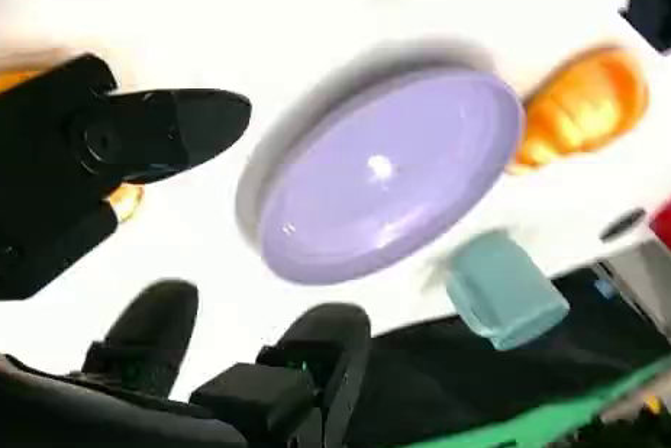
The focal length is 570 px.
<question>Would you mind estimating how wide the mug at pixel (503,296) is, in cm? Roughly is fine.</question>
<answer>Around 12 cm</answer>
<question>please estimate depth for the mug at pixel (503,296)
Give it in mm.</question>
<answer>Around 522 mm</answer>
